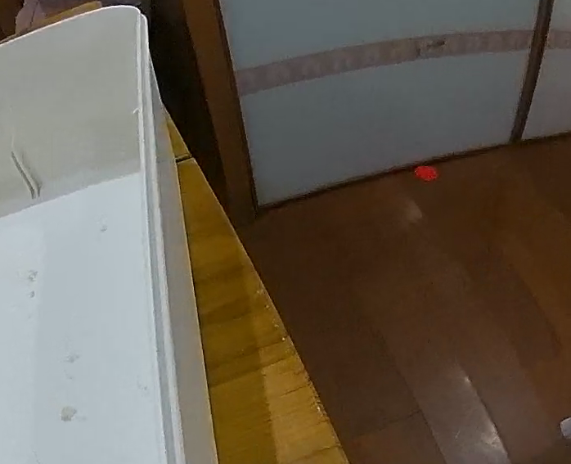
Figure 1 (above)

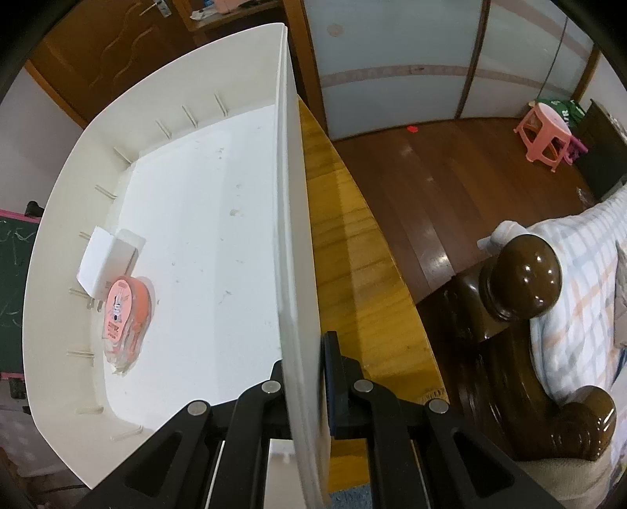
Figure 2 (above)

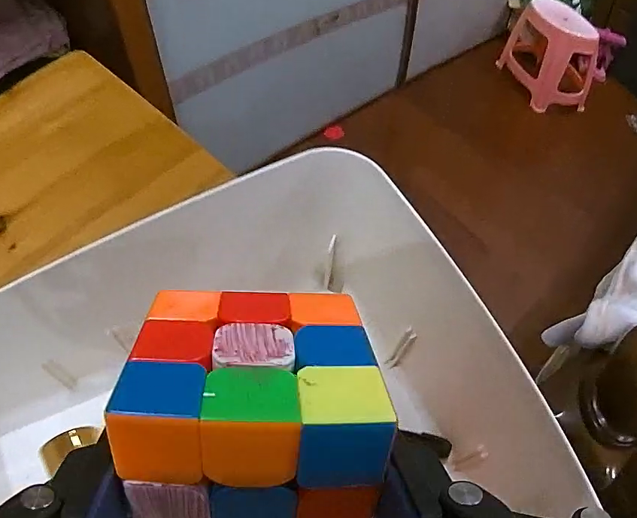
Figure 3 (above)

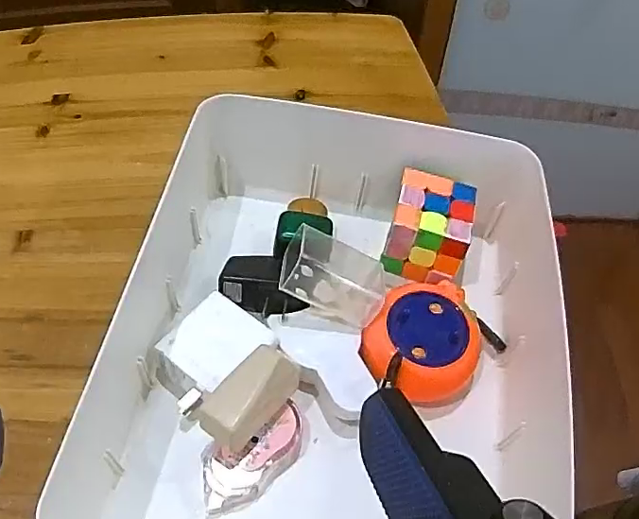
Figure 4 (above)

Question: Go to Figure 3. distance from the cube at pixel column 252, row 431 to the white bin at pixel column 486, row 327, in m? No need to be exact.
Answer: Approx. 0.10 metres

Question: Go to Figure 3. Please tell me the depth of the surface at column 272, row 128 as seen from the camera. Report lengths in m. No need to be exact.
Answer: Approx. 1.11 metres

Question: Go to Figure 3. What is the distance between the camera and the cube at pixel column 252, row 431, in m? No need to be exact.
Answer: Approx. 0.08 metres

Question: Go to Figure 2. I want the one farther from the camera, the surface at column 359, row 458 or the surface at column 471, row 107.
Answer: The surface at column 471, row 107

